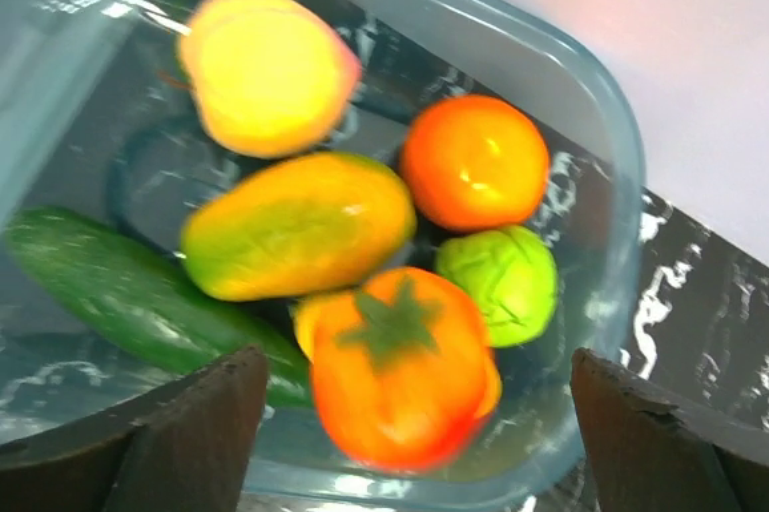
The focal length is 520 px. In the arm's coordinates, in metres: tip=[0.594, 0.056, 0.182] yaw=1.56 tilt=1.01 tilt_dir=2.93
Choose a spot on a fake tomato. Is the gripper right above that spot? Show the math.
Fake tomato: at (406, 383)
Spot straight below the gripper: (390, 360)
Offset right in the picture ≈ 0.005 m
Offset up in the picture ≈ -0.008 m
Picture right, in the arm's axes = (cos(yaw), sin(yaw)) = (cos(1.56), sin(1.56)) = (0.011, 1.000)
Picture up, in the arm's axes = (-sin(yaw), cos(yaw)) = (-1.000, 0.011)
Move = offset right × picture right + offset up × picture up = 0.005 × (0.011, 1.000) + (-0.008) × (-1.000, 0.011) = (0.008, 0.005) m
Goal = tip + move = (0.594, 0.056) + (0.008, 0.005) = (0.602, 0.061) m
Length of the move = √(0.008² + 0.005²) = 0.009 m
Lined up (within 0.02 m)? 0.009 < 0.02, so yes
